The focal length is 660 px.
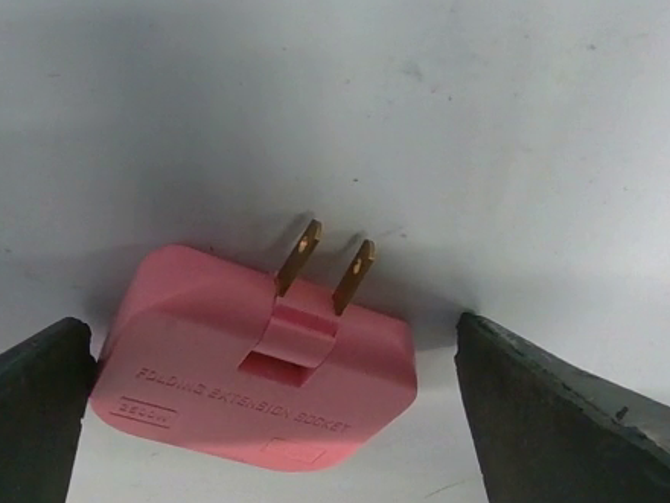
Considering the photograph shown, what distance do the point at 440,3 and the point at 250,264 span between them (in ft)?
0.205

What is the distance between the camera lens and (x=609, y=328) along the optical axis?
153 mm

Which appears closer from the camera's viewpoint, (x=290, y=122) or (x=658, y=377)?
(x=290, y=122)

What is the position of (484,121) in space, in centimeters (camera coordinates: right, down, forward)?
(2.4, -2.2, 11.1)

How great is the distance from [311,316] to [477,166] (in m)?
0.041

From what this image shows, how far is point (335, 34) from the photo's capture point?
0.099 metres

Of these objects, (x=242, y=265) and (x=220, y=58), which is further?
(x=242, y=265)

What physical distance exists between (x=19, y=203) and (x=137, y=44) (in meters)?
0.043

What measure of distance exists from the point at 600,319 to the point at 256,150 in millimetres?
88

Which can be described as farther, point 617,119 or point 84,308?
point 84,308

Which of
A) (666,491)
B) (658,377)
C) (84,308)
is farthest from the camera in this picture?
(658,377)

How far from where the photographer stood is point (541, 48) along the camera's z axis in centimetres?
10.2

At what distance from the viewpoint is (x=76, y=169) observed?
11.5cm

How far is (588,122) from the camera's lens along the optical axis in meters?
0.112

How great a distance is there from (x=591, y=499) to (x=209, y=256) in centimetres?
7.7

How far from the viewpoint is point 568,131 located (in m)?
0.114

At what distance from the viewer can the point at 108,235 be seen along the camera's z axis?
0.127 m

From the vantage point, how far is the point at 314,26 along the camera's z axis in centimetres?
9.8

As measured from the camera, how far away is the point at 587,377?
11.0cm

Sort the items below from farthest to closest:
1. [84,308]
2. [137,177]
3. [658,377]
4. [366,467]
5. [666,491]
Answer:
[366,467] > [658,377] > [84,308] > [137,177] > [666,491]

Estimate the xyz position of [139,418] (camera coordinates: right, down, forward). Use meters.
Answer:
(-0.043, 0.037, 0.140)

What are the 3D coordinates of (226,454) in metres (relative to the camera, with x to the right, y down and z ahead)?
(-0.026, 0.048, 0.153)

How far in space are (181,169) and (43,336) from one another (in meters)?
0.043
